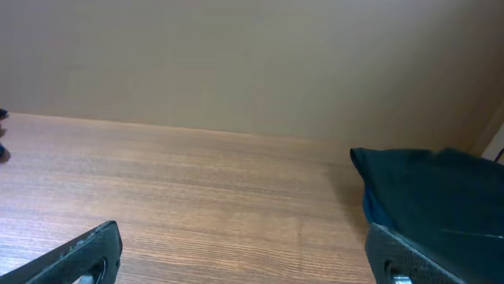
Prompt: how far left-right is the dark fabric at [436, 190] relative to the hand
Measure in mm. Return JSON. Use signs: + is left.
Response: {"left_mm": -264}

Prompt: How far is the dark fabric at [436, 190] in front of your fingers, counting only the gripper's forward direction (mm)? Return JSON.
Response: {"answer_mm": 229}

